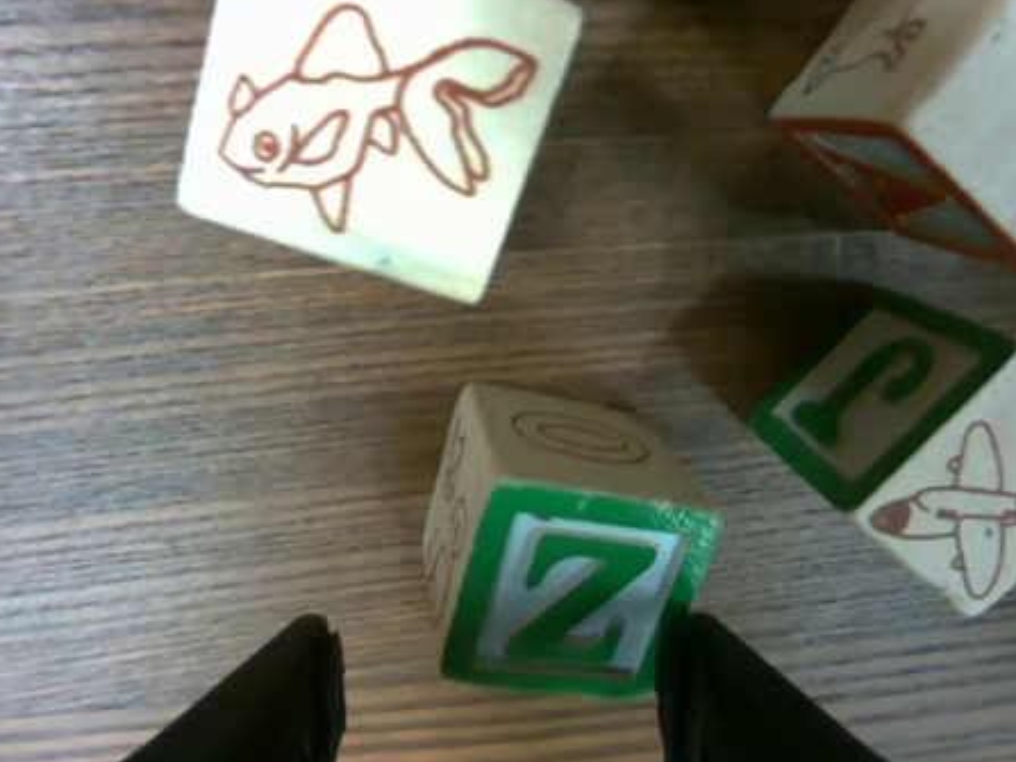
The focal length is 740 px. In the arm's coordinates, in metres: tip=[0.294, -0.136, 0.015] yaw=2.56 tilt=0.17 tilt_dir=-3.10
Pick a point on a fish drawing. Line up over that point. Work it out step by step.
Fish drawing: pixel (355, 105)
Where the gripper would land: (506, 654)
Error right in the image: about -0.015 m
Error up in the image: about 0.066 m
Image right, in the arm's axes = (cos(yaw), sin(yaw)) = (cos(2.56), sin(2.56)) = (-0.836, 0.549)
Image up, in the arm's axes = (-sin(yaw), cos(yaw)) = (-0.549, -0.836)
Move = error right * image right + error up * image up = -0.015 * (-0.836, 0.549) + 0.066 * (-0.549, -0.836) = (-0.024, -0.063) m
New position = tip + move = (0.294, -0.136) + (-0.024, -0.063) = (0.270, -0.199) m
Length of the move = sqrt((-0.024)^2 + (-0.063)^2) = 0.067 m
Lined up before moving (within 0.02 m)? 0.067 >= 0.02, so no
